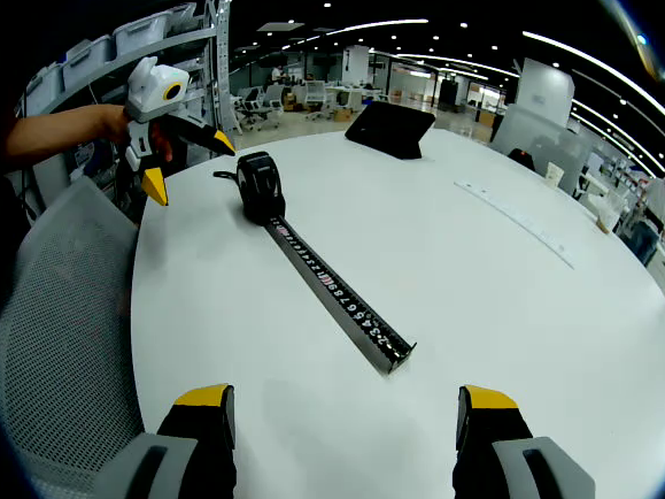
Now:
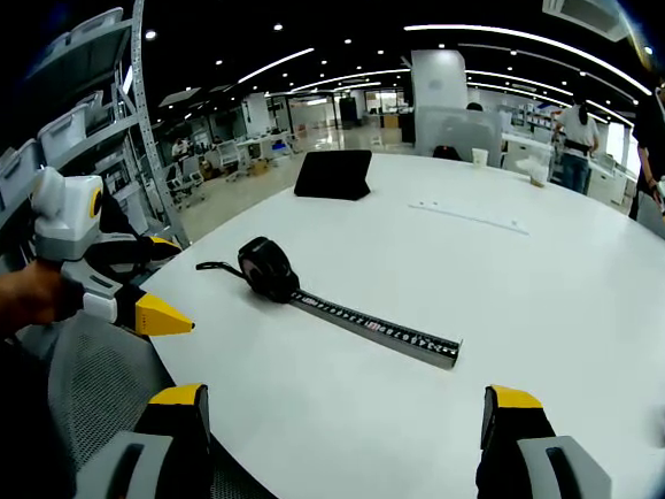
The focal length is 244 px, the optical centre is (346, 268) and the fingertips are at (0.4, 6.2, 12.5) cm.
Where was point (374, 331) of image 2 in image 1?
[323, 286]
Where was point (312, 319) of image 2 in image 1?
[275, 248]
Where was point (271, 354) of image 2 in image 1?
[218, 267]
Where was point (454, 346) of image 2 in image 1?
[403, 347]
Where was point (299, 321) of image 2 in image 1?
[263, 245]
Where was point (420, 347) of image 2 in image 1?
[361, 329]
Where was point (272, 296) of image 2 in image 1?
[253, 213]
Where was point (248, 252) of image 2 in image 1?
[243, 161]
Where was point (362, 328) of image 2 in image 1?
[314, 277]
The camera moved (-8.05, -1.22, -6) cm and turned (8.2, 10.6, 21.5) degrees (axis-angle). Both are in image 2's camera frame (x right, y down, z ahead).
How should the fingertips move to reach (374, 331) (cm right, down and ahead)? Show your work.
Same point in image 1: (323, 286)
Lens distortion: small
With the camera's turn undone = (323, 286) rotated by (-8.2, -10.6, -21.5) degrees = (292, 339)
Shift in x = 292 - 374 = -82 px
Pixels from centre = 292 - 346 = -54 px
Depth = (focal length * move right - pixels from centre * move ahead) / shift = (244 * (-8.05) - (-54) * (-6)) / (-82) = (-1964.2 - 324) / (-82) = -2288.2 / (-82) = 27.9 cm
Right of the camera ~ 3.4 cm
Down from the camera ~ 7.5 cm
Offset = (right, down, depth) - fingertips = (3.4, 7.5, 27.9) - (0.4, 6.2, 12.5) = (3.0, 1.3, 15.4) cm
Between the fingers? no
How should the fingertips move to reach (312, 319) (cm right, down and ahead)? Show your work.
Same point in image 1: (275, 248)
Lens distortion: small
With the camera's turn undone = (275, 248) rotated by (-8.2, -10.6, -21.5) degrees = (227, 321)
Shift in x = 227 - 312 = -85 px
Pixels from centre = 227 - 346 = -119 px
Depth = (focal length * move right - pixels from centre * move ahead) / shift = (244 * (-8.05) - (-119) * (-6)) / (-85) = (-1964.2 - 714) / (-85) = -2678.2 / (-85) = 31.5 cm
Right of the camera = (x - centre x) * depth / focal length = (312 - 346) * 31.5 / 244 = -4.4 cm
Down from the camera = (y - centre y) * depth / focal length = (319 - 268) * 31.5 / 244 = 6.6 cm
Offset = (right, down, depth) - fingertips = (-4.4, 6.6, 31.5) - (0.4, 6.2, 12.5) = (-4.8, 0.4, 19.0) cm
Between the fingers? no
